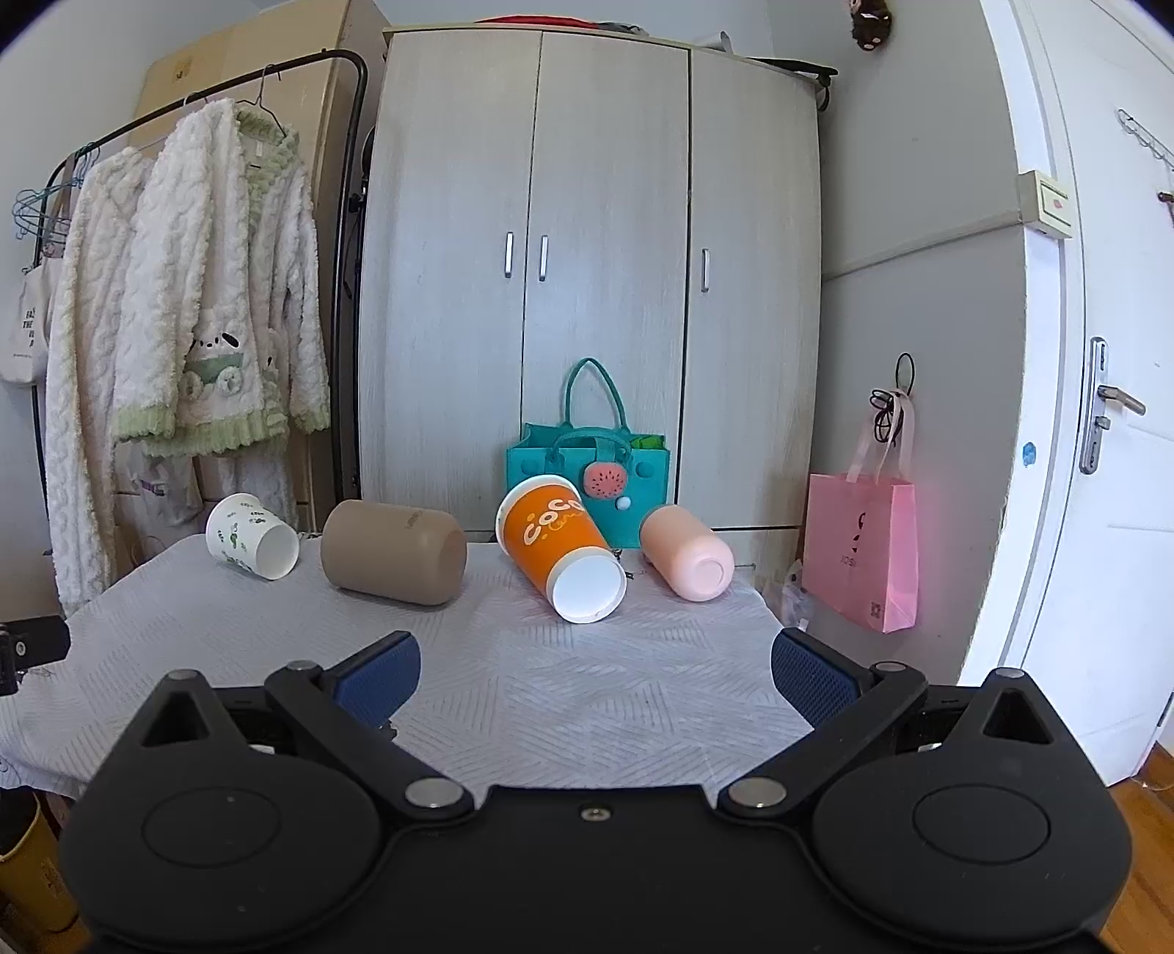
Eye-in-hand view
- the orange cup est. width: 0.070 metres.
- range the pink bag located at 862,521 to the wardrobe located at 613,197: 0.845 metres.
